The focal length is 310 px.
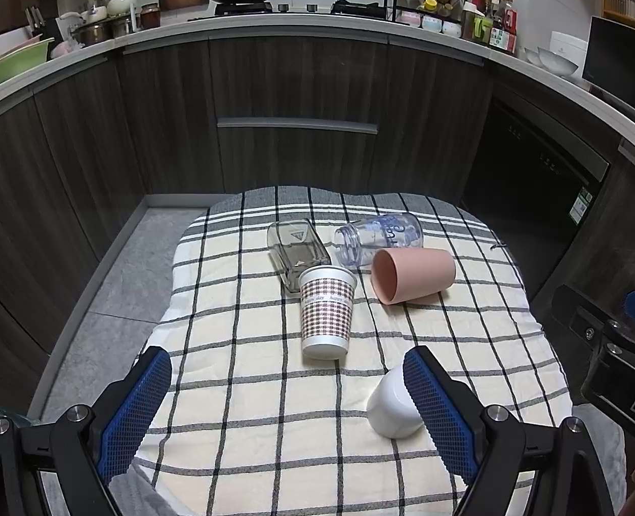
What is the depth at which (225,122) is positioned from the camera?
1.052 metres

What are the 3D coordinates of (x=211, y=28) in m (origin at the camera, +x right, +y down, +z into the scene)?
(-0.324, -0.759, 0.770)

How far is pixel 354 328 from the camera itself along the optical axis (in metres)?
0.393

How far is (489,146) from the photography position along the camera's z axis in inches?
37.74

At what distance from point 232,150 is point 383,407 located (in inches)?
43.57

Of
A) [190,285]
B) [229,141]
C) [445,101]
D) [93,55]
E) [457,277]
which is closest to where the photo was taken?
[190,285]

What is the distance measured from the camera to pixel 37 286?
0.606 metres

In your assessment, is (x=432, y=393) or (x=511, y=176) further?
(x=511, y=176)

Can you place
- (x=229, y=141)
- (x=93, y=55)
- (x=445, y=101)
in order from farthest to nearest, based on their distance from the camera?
(x=229, y=141), (x=445, y=101), (x=93, y=55)

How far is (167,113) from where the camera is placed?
3.290 ft

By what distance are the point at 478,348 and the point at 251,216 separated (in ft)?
1.400

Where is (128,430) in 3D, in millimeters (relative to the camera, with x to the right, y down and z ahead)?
(-52, 49, 66)

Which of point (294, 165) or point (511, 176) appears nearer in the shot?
point (511, 176)

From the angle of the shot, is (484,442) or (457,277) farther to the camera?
(457,277)

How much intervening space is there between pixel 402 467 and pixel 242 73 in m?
1.136

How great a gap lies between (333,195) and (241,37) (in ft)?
2.308

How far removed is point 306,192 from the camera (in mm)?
608

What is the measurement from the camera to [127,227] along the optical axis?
1.146 metres

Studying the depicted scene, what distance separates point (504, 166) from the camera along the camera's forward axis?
0.877 metres

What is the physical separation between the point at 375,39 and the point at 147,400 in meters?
1.102

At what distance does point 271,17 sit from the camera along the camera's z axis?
759mm

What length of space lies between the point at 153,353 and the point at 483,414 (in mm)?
107

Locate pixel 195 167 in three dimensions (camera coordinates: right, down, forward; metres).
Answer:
(-0.502, -0.382, 1.183)
